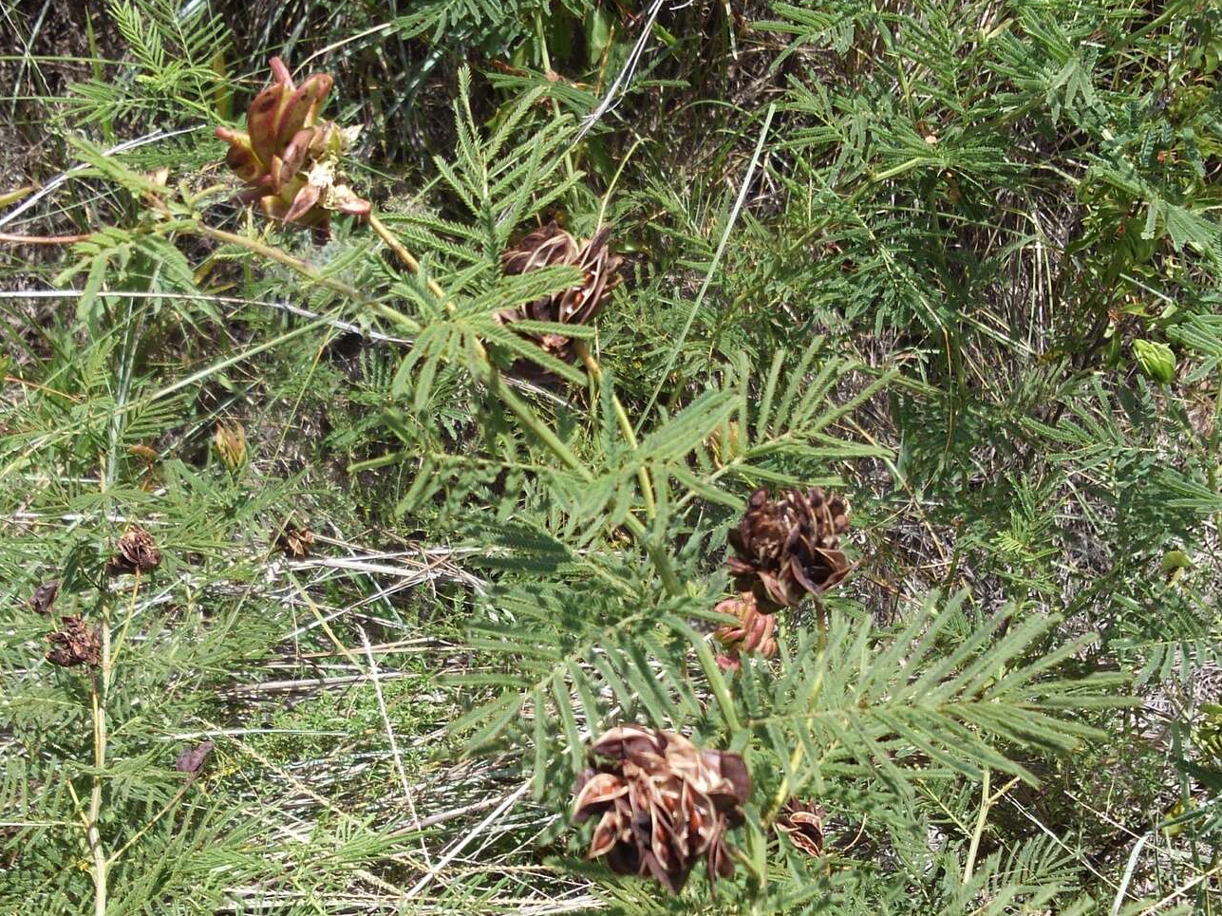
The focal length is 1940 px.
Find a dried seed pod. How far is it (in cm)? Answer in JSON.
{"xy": [292, 154], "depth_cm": 37.1}
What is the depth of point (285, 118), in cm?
36.9
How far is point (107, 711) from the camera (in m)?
0.609
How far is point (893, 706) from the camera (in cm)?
42.6
